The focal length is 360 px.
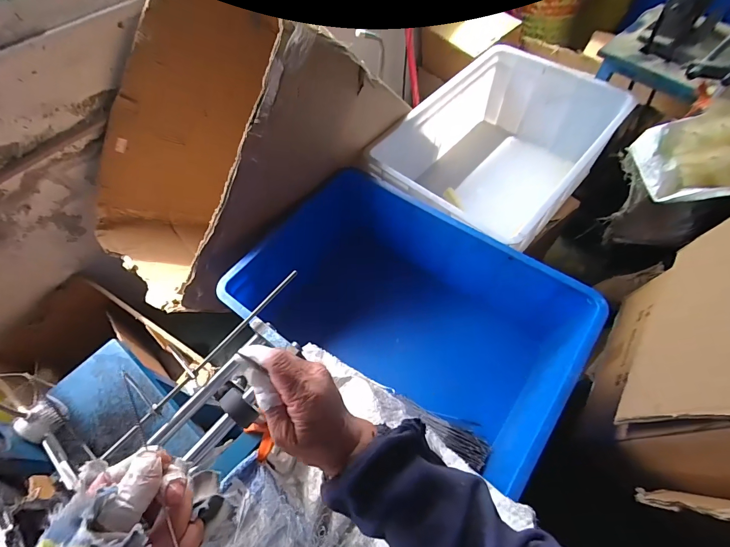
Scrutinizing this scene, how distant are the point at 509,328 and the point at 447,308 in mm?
150

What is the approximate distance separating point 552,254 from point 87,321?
1538 millimetres

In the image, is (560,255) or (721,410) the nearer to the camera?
(721,410)

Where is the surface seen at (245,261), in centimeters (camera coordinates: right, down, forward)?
(-24.0, -2.5, 72.1)

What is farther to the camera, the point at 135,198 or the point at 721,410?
the point at 135,198

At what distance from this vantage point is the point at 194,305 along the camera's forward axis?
754mm

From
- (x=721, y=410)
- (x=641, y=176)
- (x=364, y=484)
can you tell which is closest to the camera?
(x=364, y=484)

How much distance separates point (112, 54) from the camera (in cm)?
77.1

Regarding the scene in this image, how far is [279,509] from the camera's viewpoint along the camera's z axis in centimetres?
41.2

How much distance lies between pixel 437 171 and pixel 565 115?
0.396 m

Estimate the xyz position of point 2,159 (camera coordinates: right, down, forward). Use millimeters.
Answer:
(-769, -243, 763)

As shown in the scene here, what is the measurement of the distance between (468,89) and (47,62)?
1.004m

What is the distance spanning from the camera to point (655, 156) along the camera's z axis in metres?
0.819

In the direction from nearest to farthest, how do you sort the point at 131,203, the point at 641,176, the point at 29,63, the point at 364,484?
the point at 364,484 → the point at 29,63 → the point at 641,176 → the point at 131,203

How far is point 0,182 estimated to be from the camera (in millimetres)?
783

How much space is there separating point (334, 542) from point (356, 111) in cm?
74.1

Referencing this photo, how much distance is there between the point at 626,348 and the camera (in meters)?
0.742

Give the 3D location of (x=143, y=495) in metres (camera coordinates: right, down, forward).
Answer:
(-0.123, 0.123, 0.200)

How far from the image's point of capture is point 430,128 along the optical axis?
3.328ft

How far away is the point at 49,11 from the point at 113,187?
357 millimetres

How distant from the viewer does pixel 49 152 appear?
0.816m

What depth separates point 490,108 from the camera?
122.2 centimetres
